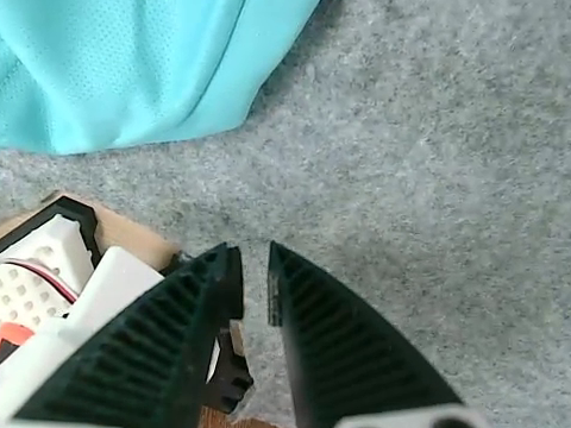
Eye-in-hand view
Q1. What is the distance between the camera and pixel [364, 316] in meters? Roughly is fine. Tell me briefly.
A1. Relative to the camera, pixel [364, 316] sits at a depth of 0.11 m.

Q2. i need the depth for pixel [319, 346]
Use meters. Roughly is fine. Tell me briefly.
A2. In camera coordinates, pixel [319, 346] has a depth of 0.10 m.

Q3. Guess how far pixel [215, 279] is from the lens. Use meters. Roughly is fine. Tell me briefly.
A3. The depth of pixel [215, 279] is 0.12 m.

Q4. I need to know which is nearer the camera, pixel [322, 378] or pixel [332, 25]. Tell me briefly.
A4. Pixel [322, 378] and pixel [332, 25] differ in depth, and the closer of them is pixel [322, 378].

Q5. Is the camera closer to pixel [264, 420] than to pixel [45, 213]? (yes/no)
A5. No.

